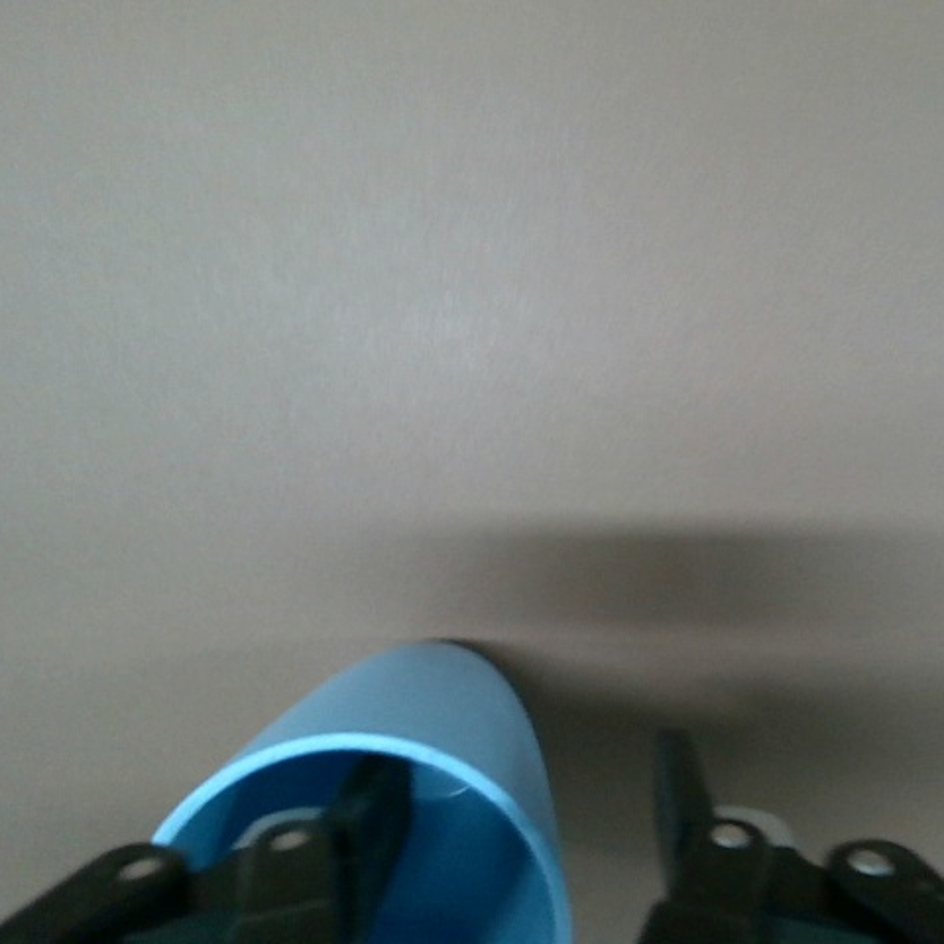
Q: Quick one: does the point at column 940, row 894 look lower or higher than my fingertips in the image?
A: The point at column 940, row 894 is lower in the image.
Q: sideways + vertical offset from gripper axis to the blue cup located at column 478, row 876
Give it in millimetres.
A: Go 14 millimetres to the left and 36 millimetres down.
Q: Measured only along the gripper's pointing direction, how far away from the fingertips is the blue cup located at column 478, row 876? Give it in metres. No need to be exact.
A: Approximately 0.02 metres.
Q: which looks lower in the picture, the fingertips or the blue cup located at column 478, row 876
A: The blue cup located at column 478, row 876 is lower in the picture.
